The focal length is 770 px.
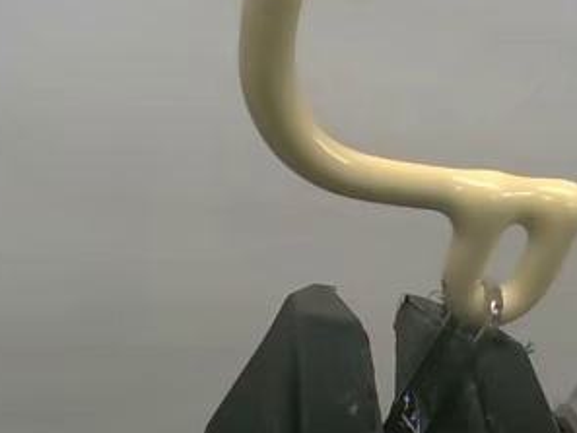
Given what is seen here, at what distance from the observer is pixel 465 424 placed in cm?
7.1

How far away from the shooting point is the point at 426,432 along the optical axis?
0.076 m

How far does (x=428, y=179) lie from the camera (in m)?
0.079

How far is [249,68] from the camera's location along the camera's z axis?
0.069 meters

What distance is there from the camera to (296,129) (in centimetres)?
7.2

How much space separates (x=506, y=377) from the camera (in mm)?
74

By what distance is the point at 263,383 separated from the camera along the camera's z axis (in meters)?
0.073

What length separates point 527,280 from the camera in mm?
86
